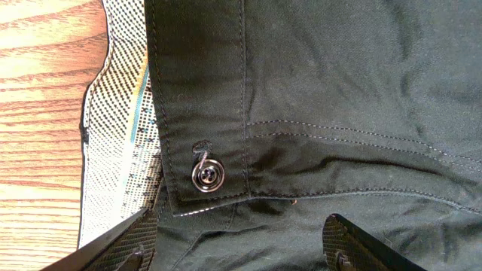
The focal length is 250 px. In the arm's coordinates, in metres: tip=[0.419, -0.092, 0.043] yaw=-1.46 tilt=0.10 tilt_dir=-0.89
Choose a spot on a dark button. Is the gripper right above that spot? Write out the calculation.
Dark button: pixel (206, 177)
Going straight down, the gripper lands at: (233, 163)
Error right in the image ≈ -0.015 m
Error up in the image ≈ -0.006 m
Image right, in the arm's axes = (cos(yaw), sin(yaw)) = (cos(-1.46), sin(-1.46)) = (0.111, -0.994)
Image up, in the arm's axes = (-sin(yaw), cos(yaw)) = (0.994, 0.111)
Move = error right · image right + error up · image up = -0.015 · (0.111, -0.994) + (-0.006) · (0.994, 0.111) = (-0.008, 0.014) m
New position = tip + move = (0.419, -0.092) + (-0.008, 0.014) = (0.411, -0.078) m
Distance to move = √((-0.008)² + 0.014²) = 0.016 m
Lined up (within 0.02 m)? 0.016 < 0.02, so yes
